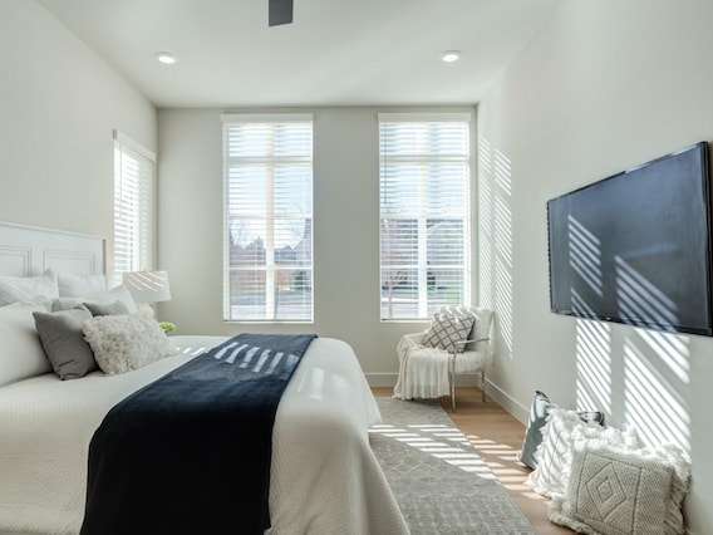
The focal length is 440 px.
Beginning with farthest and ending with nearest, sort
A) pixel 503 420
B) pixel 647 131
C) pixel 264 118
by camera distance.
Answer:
pixel 264 118 > pixel 503 420 > pixel 647 131

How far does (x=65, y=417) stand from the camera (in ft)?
5.14

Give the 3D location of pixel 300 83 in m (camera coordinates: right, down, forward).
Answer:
(-0.54, -1.76, 4.19)

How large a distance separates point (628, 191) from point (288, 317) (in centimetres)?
342

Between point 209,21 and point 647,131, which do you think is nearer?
point 647,131

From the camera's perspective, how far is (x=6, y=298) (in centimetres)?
227

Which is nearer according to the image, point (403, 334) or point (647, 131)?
point (647, 131)

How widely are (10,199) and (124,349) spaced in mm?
1378

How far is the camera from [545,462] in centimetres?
253

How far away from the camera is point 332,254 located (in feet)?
15.6

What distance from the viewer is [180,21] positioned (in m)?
3.12

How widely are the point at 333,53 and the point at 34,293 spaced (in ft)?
9.18

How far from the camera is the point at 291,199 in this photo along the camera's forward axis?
15.8 feet

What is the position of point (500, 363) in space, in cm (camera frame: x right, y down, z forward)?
(137, 92, 425)

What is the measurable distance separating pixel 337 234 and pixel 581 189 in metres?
2.57

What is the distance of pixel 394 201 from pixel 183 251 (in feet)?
7.80

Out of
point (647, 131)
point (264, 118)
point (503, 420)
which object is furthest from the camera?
point (264, 118)

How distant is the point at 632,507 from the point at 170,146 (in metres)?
4.89

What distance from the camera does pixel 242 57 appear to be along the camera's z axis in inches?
144

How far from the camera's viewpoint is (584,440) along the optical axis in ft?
7.53

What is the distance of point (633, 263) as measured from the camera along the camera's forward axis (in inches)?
88.7

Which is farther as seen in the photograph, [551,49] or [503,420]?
[503,420]

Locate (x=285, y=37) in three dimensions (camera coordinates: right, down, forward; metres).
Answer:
(-0.55, -1.78, 3.37)
